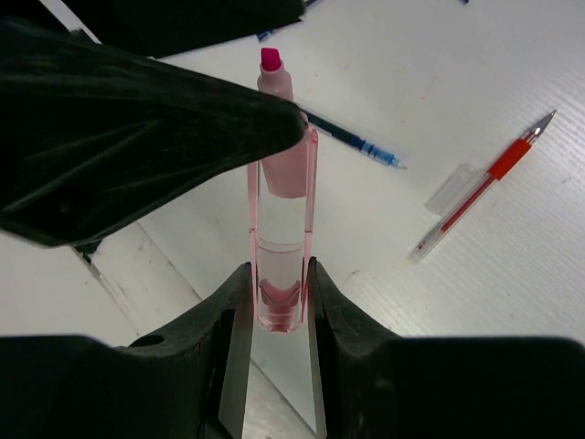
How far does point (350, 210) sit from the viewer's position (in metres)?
0.296

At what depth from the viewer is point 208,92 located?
87 millimetres

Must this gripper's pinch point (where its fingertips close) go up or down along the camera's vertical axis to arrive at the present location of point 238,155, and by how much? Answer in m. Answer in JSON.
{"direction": "up", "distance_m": 0.038}

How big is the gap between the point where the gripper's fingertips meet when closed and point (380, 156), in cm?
16.5

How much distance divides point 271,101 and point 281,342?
0.279 metres

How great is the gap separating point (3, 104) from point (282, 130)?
0.216 ft

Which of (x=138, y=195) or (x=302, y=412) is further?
(x=302, y=412)

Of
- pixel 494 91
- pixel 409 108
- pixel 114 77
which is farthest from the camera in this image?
pixel 409 108

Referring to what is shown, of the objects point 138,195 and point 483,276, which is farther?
point 483,276

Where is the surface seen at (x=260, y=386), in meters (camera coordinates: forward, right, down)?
(0.346, -0.033, 0.158)

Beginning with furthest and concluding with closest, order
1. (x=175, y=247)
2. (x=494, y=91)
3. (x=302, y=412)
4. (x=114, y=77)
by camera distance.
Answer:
1. (x=175, y=247)
2. (x=302, y=412)
3. (x=494, y=91)
4. (x=114, y=77)

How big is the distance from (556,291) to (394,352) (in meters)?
0.268

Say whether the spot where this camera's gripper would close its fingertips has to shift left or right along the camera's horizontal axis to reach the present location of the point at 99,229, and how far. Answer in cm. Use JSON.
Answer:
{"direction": "left", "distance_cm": 5.5}

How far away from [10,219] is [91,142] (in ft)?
0.104

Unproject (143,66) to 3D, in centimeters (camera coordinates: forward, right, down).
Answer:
(8.2, -3.4, -3.6)

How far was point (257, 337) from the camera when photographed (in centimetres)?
34.4

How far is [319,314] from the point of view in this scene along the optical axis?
9.2 cm

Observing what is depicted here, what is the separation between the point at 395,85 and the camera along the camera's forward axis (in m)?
0.274

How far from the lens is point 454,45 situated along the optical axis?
10.01 inches

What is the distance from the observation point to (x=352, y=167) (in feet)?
0.960

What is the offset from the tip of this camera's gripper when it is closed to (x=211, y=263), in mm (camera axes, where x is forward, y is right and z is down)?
(211, -77, 22)

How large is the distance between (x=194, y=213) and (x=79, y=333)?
24.9cm

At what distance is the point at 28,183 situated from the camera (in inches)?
3.77

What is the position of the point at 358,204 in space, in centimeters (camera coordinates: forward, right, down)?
(29.3, 5.2, -1.4)

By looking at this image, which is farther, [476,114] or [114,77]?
[476,114]

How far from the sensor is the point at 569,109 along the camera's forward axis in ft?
0.754

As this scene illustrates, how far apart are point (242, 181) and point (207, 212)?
0.167 ft
